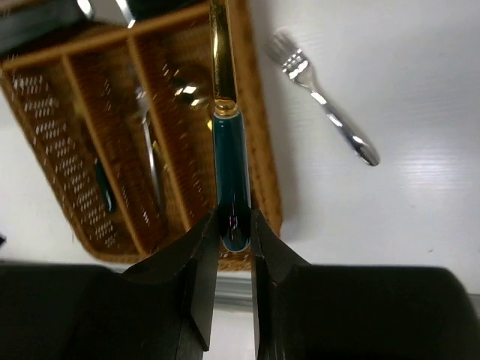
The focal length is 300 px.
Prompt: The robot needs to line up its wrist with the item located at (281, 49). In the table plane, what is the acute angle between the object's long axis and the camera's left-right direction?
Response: 44 degrees

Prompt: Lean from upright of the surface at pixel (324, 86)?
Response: 90 degrees

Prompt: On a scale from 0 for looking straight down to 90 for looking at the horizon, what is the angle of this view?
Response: 32 degrees

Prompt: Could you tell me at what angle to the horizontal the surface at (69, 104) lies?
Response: 1 degree

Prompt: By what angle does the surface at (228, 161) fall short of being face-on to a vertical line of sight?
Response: 21 degrees

